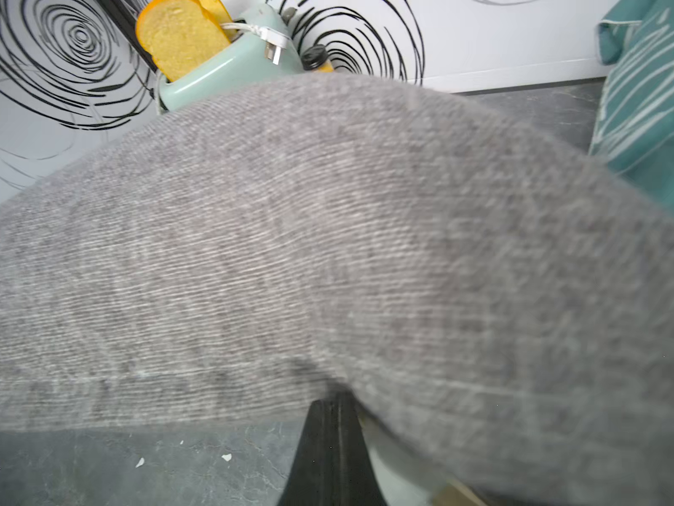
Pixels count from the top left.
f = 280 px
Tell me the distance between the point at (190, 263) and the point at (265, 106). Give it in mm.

56 mm

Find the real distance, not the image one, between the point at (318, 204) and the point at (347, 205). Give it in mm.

9 mm

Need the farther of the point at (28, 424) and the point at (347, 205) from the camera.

the point at (28, 424)

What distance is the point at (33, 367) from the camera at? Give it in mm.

101 mm

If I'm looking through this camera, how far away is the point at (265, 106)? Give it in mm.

98 mm

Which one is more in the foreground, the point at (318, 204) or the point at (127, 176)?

the point at (318, 204)

